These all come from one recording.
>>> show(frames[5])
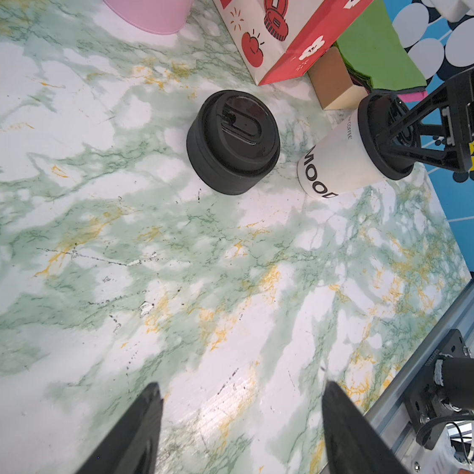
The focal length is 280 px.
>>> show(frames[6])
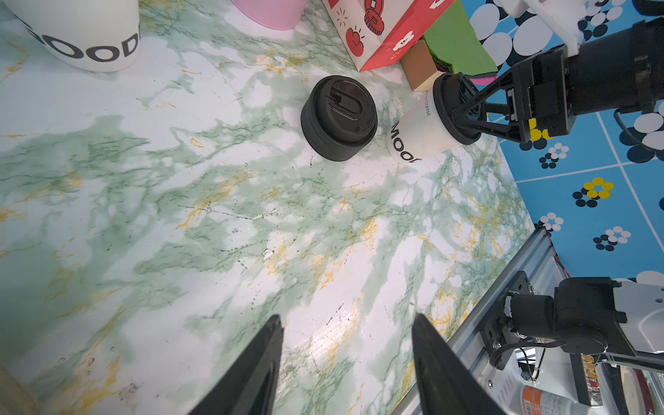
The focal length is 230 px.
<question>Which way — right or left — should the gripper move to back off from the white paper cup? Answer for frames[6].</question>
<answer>Right.</answer>
